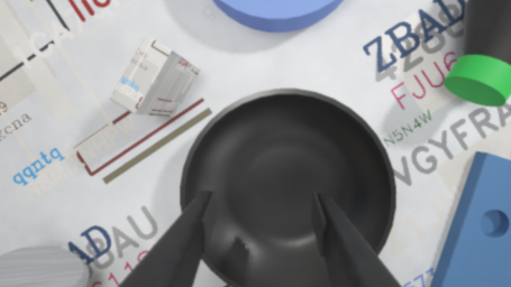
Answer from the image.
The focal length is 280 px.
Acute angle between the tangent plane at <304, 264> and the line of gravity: 48°
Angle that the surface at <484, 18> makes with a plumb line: 18°
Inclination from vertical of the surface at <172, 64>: 0°
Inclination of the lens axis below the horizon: 84°
